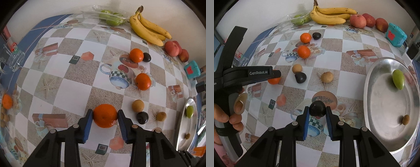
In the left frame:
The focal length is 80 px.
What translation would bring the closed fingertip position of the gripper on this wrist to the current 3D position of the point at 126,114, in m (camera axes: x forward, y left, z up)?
(0.019, -0.044, -0.013)

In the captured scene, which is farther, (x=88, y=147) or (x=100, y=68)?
(x=100, y=68)

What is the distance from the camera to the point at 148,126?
14.7 cm

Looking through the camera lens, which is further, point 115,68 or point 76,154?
point 115,68

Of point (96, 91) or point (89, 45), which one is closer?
point (96, 91)

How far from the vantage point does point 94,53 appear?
178 millimetres

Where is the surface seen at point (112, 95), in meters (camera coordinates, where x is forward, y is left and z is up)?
(0.156, -0.016, -0.010)

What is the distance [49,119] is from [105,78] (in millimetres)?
148

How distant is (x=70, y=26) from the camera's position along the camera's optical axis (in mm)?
203

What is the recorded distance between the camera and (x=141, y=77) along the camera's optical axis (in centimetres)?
14.3

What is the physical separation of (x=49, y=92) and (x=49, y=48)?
14.2cm

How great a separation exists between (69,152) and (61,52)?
0.213m

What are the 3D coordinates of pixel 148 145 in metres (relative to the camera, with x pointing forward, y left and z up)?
(0.130, -0.102, -0.128)

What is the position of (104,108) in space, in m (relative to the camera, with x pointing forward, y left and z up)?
(0.113, 0.000, -0.027)

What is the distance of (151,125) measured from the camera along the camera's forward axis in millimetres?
148

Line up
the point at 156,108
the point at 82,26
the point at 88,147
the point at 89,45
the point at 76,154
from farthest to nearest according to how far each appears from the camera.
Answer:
the point at 82,26
the point at 89,45
the point at 156,108
the point at 88,147
the point at 76,154

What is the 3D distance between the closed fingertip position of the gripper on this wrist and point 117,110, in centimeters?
3.3

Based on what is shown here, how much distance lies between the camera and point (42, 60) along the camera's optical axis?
0.513ft

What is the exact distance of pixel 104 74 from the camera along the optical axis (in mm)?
166

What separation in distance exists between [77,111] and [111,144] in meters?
0.093

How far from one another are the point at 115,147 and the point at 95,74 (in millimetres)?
156

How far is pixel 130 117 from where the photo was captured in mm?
149

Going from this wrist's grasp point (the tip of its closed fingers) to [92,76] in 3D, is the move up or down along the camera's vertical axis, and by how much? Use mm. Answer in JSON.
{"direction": "up", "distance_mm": 65}

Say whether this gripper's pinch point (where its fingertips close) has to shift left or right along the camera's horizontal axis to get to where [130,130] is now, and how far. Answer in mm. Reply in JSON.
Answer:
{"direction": "right", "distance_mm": 27}

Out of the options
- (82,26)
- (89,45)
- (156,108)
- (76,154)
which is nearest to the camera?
(76,154)

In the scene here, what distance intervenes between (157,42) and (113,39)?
181mm

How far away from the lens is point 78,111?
14.0 cm
